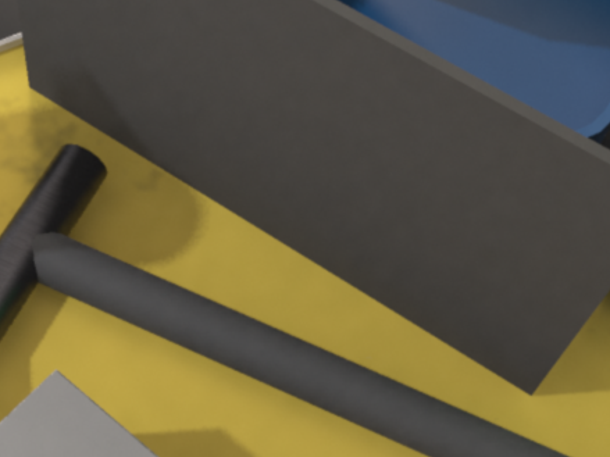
In the actual world, the spot at pixel x=122, y=149 is how far from the hammer at x=282, y=361?
1) 4.1 inches
2) 2.8 inches
3) 6.0 inches
3)
What is the distance between the camera and the hammer at x=282, y=361?
1) 19.7 inches
2) 32.8 inches
1)
What depth would a depth sensor at the camera report for the spot at pixel x=122, y=149?
1) 12.7 inches
2) 40.6 inches
3) 22.7 inches
3)
Give the depth of the spot at pixel x=178, y=316 relative to the camera.
1) 31.8 inches
2) 19.9 inches
2)
Is the distance from the camera to the spot at pixel x=235, y=50 greater than the distance to the spot at pixel x=68, y=165?
1) No
2) Yes
1)
Camera distance of the spot at pixel x=156, y=284?
1) 20.1 inches
2) 7.9 inches
3) 5.0 inches
4) 12.6 inches
1)
Checking: how far is the spot at pixel x=156, y=284 from the spot at pixel x=345, y=232?
1) 1.0 inches
2) 1.9 inches
3) 3.5 inches
3)
how far is the spot at pixel x=68, y=165 from the spot at pixel x=235, y=50 in real life
1) 4.7 inches
2) 2.1 inches
3) 3.1 inches
1)
